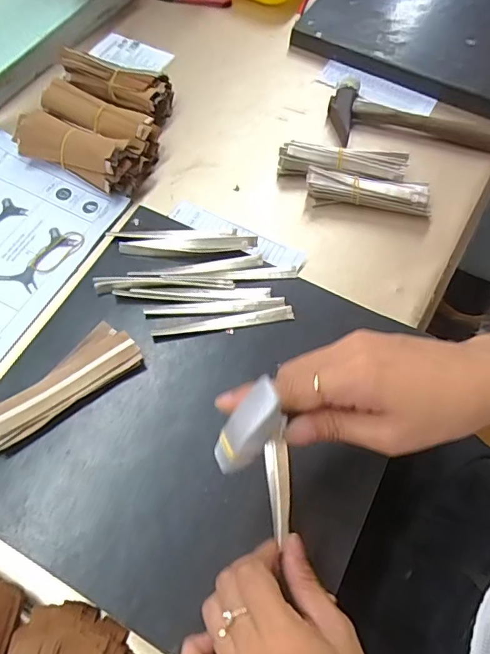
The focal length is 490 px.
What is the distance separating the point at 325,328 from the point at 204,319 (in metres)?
0.11

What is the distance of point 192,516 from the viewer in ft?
1.17

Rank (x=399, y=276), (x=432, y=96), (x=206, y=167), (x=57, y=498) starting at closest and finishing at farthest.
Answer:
(x=57, y=498), (x=399, y=276), (x=206, y=167), (x=432, y=96)

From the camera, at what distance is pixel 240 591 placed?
10.92 inches

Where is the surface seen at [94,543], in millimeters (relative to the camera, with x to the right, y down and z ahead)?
(-106, 153, 348)

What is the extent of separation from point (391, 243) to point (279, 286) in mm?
144

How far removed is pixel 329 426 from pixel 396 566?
231 mm

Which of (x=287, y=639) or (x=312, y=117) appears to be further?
(x=312, y=117)

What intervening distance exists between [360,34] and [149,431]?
21.35 inches

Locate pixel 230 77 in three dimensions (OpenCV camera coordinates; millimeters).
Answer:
(-18, -305, 603)

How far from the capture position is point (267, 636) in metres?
0.26

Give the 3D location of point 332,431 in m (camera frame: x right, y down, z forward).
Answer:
(0.049, 0.058, 0.274)

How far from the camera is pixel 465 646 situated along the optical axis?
1.100ft

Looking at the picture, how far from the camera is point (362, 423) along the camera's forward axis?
266 millimetres

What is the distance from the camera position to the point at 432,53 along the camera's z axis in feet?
1.94

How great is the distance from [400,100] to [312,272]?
0.917 feet

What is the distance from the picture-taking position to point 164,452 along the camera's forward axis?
1.233 ft

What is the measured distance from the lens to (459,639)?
1.109 feet

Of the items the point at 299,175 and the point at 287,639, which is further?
the point at 299,175

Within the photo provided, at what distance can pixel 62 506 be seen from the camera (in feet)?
1.17

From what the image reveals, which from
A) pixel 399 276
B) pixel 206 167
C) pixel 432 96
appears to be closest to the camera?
pixel 399 276

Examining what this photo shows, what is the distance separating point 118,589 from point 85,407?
0.13 m

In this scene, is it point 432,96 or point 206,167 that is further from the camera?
point 432,96
